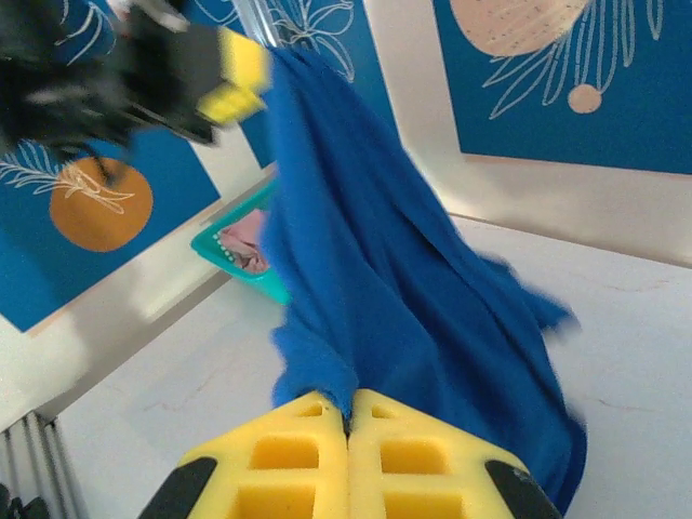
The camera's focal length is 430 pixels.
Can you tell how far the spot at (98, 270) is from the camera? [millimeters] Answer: 748 millimeters
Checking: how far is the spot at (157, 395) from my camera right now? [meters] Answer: 0.663 meters
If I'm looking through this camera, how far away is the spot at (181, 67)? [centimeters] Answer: 28.4 centimeters
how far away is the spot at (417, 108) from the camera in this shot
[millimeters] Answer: 682 millimeters
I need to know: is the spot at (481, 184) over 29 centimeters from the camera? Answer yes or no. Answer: yes
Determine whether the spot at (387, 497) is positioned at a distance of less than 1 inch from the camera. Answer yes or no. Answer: no
